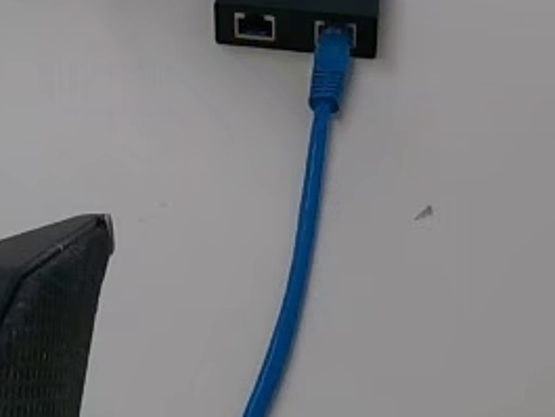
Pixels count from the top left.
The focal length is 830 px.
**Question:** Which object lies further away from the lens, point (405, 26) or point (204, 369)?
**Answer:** point (405, 26)

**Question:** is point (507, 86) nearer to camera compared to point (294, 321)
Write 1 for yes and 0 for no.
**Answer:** 0

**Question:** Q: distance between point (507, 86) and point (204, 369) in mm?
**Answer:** 136 mm

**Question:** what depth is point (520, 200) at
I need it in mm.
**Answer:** 235 mm

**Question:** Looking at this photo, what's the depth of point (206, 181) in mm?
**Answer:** 241 mm

